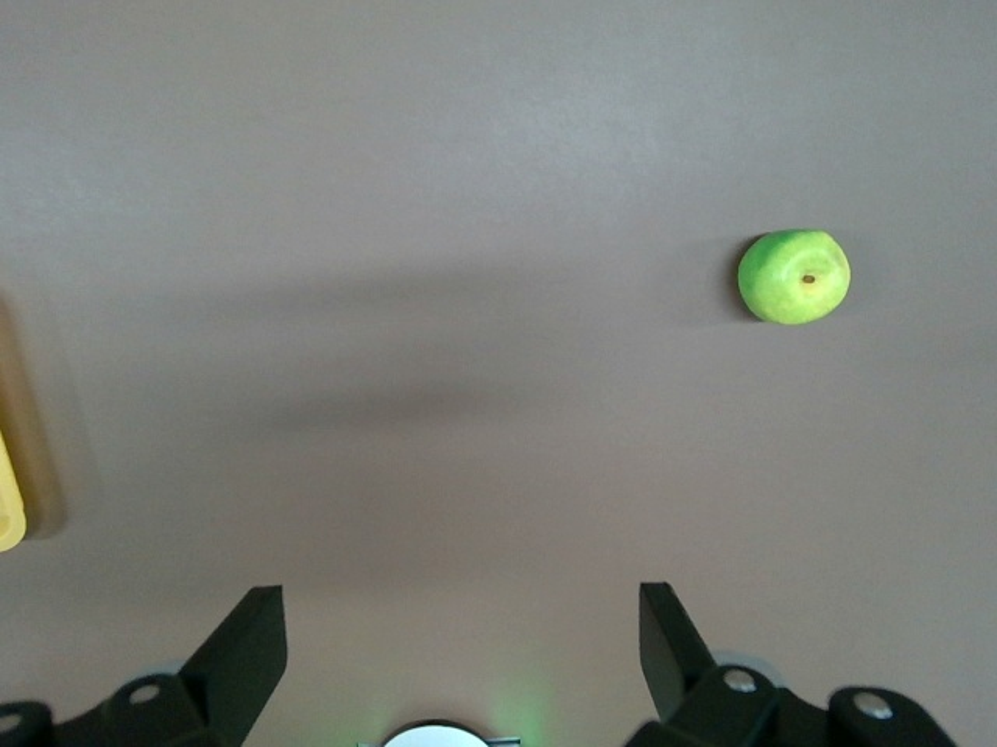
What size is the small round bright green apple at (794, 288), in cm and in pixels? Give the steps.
Actual size ≈ 7.4 cm
Edge pixels: (794, 231), (794, 324)
Apparent size = 324 - 231 = 93 px
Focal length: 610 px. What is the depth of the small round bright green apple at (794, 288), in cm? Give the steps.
Depth = focal length * actual size / apparent size = 610 * 7.4 / 93 = 48.5 cm
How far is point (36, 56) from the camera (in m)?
0.484
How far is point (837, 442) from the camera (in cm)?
58.2
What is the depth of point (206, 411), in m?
0.570
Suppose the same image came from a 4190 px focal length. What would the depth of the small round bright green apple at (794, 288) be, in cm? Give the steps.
Depth = focal length * actual size / apparent size = 4190 * 7.4 / 93 = 333.4 cm
